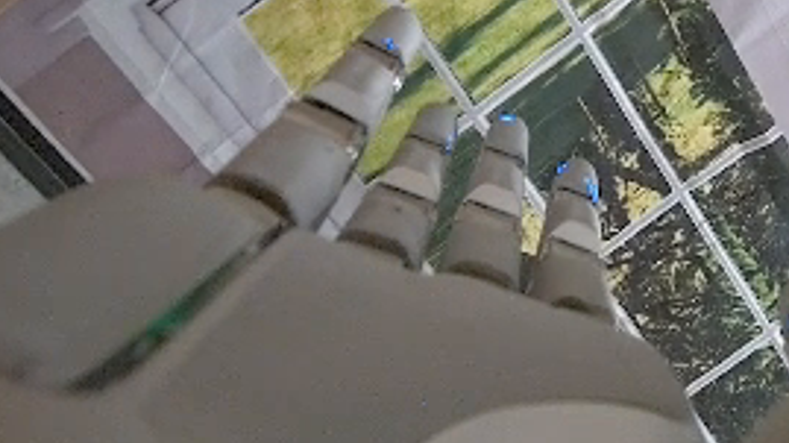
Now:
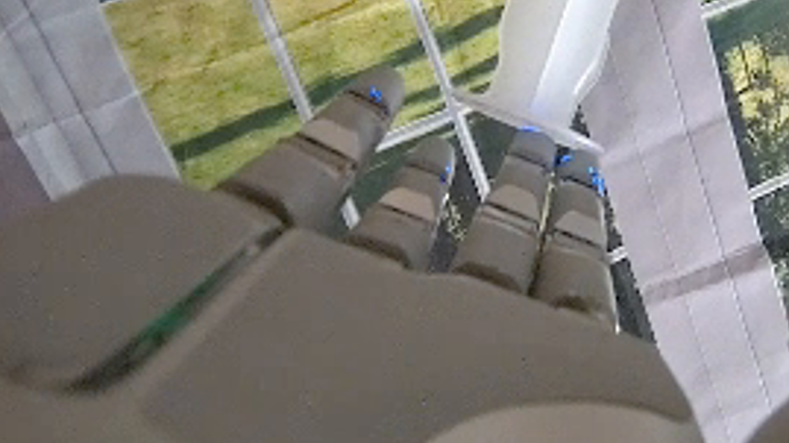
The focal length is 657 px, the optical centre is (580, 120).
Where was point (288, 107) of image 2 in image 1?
[427, 69]
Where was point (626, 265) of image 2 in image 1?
[782, 145]
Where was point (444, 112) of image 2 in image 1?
[571, 36]
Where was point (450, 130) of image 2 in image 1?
[580, 53]
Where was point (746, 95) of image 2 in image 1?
out of view
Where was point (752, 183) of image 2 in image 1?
out of view
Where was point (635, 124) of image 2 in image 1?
out of view
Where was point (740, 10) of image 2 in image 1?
out of view
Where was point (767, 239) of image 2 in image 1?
out of view
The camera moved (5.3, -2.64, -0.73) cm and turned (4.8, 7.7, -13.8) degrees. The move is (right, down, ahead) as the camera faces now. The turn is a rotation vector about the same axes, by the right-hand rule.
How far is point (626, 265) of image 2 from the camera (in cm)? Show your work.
Match in image 1: (782, 145)
Lens distortion: small, but non-square pixels can throw off triangulation
Depth ≈ 72.1 cm
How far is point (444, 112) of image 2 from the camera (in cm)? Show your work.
Match in image 1: (571, 36)
Lens distortion: small
Corrected for the turn = (571, 36) rotated by (-4.8, -7.7, 13.8) degrees = (497, 80)
Parallax in x = 497 - 444 = 53 px
Pixels from centre = 497 - 580 = -83 px
Depth = (focal length × move right - pixels from centre × move ahead) / parallax = (657 × 5.3 - (-83) × (-0.73)) / 53 = (3482.1 - 60.59) / 53 = 3421.51 / 53 = 64.6 cm
